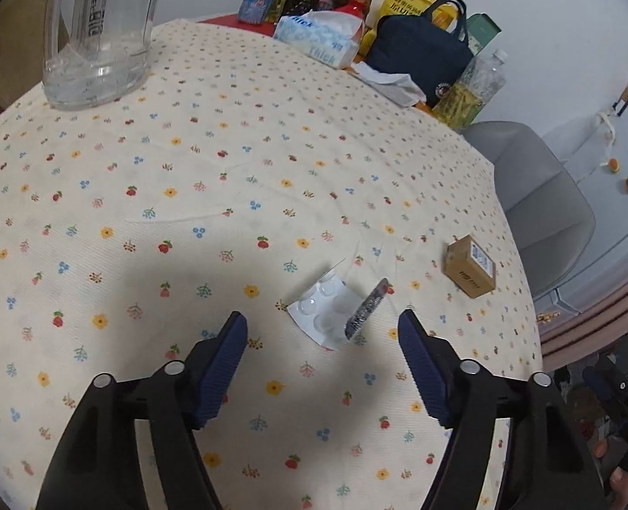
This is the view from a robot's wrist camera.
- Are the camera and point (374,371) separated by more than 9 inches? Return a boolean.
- False
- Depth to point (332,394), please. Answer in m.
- 0.123 metres.
